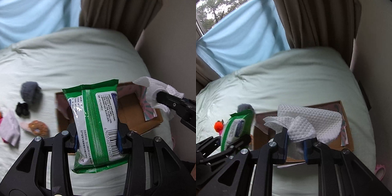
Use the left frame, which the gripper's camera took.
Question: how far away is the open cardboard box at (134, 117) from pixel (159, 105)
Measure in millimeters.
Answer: ~242 mm.

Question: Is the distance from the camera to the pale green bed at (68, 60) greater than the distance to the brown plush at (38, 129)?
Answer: Yes.

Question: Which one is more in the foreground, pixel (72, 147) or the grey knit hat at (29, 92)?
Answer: Pixel (72, 147).

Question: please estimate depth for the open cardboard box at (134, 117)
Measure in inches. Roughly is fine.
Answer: ~13 in.

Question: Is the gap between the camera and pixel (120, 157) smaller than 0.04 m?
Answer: No.

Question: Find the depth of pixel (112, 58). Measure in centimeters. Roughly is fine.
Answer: ~46 cm.

